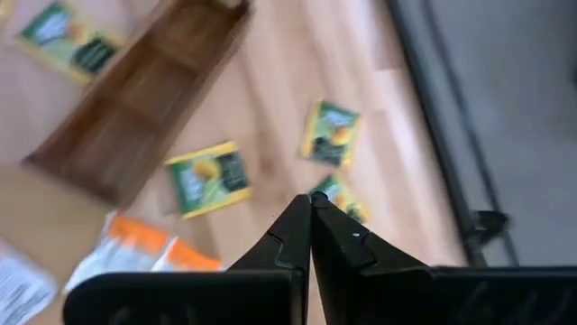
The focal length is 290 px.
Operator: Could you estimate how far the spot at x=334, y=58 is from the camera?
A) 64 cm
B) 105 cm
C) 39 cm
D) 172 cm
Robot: C) 39 cm
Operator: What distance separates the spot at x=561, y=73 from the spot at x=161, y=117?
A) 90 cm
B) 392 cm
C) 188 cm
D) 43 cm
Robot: C) 188 cm
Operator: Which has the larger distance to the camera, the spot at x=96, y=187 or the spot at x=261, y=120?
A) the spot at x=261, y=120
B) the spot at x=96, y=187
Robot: A) the spot at x=261, y=120
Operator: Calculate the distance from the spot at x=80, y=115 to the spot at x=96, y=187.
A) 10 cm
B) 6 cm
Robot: B) 6 cm
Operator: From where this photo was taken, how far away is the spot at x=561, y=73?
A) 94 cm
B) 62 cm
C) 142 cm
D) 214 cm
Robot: C) 142 cm
